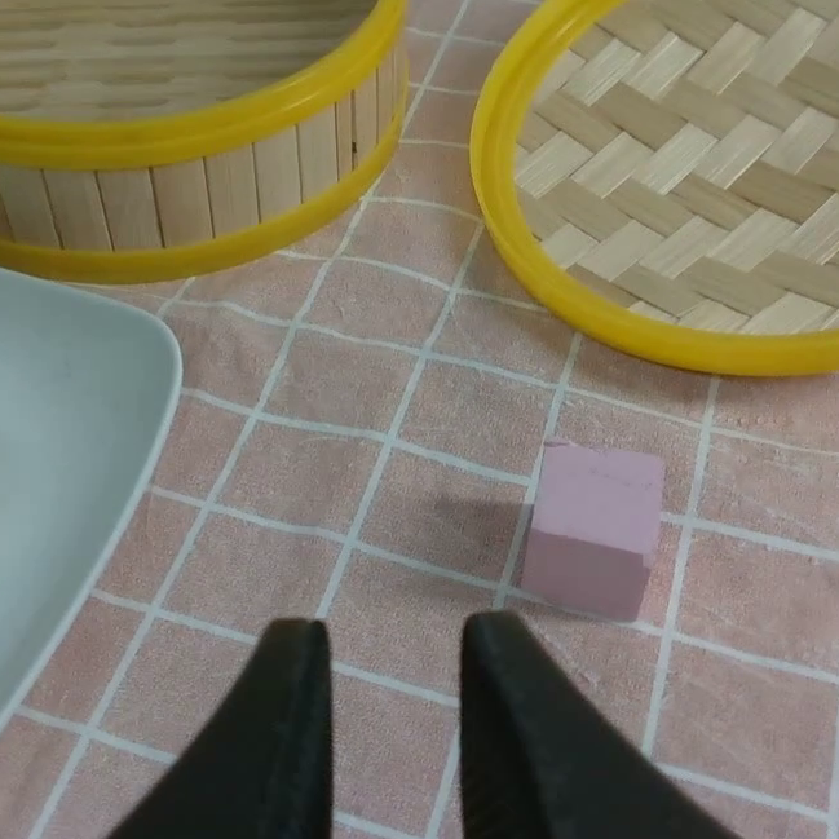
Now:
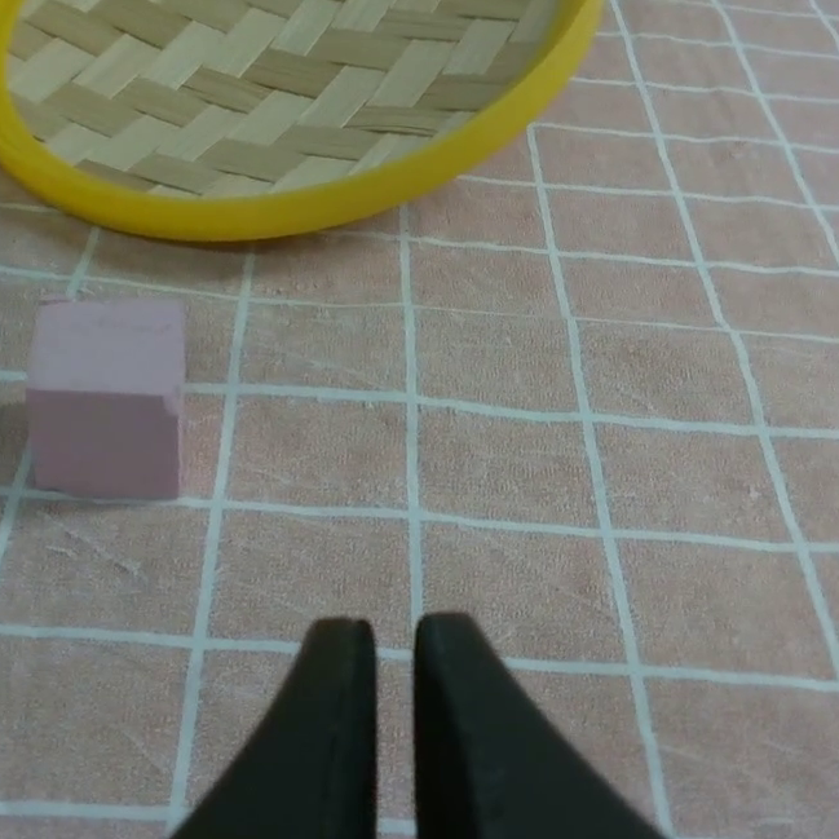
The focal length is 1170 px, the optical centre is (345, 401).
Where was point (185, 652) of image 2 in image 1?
hidden
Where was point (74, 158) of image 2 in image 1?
[566, 261]
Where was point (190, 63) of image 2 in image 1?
[680, 169]
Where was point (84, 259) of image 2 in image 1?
[568, 366]
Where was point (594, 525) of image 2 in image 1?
out of view
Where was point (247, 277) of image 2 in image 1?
[710, 402]
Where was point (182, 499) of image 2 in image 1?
[638, 623]
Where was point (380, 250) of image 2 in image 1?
out of view
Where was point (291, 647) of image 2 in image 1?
[722, 785]
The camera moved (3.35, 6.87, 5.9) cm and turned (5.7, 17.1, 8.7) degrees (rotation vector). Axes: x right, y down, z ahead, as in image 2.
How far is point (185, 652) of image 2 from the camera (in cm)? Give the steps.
In image 1: hidden, so can't triangulate
Depth by eye ≈ 25.2 cm
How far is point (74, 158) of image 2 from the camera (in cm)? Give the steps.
In image 1: (566, 261)
Lens distortion: small
Corrected for the turn = (566, 261) rotated by (-5.7, -17.1, -8.7) degrees = (200, 374)
Shift in y = 374 - 158 = 216 px
Pixels from centre = 374 - 401 = -27 px
Depth = (focal length · move down - pixels from centre · move ahead) / shift = (1170 · 6.87 - (-27) · 5.9) / 216 = (8037.9 - (-159.3)) / 216 = 8197.2 / 216 = 38.0 cm
